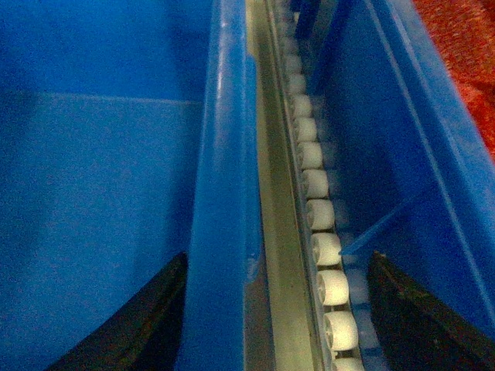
does the tool need to go right to center on the white roller track located at (322, 209)
Return a boolean.
True
How far is the box located at (100, 193) displaced sideways from the gripper fingers? Roughly is fine. Tell me briefly.
From here, 141 mm to the left.
The white roller track located at (322, 209): still ahead of the fingertips after they advance 140 mm in the direction they face? Return a boolean.
True
